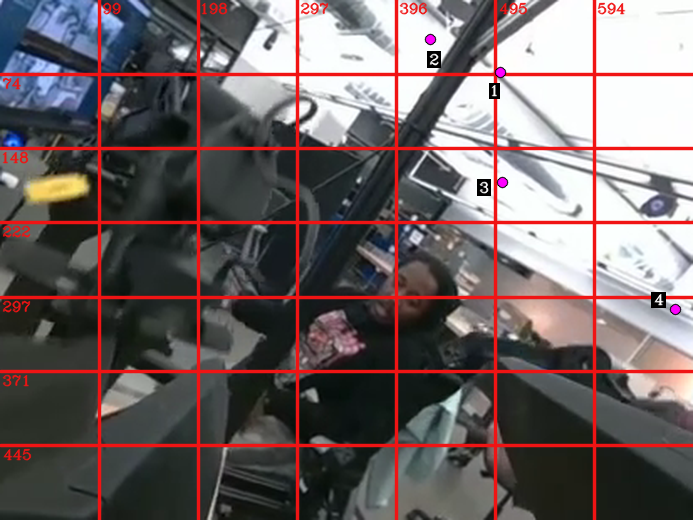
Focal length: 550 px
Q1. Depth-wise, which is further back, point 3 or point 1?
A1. point 3

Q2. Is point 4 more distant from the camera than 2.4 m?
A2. yes

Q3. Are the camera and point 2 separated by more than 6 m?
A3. no

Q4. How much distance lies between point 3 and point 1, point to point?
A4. 1.15 m

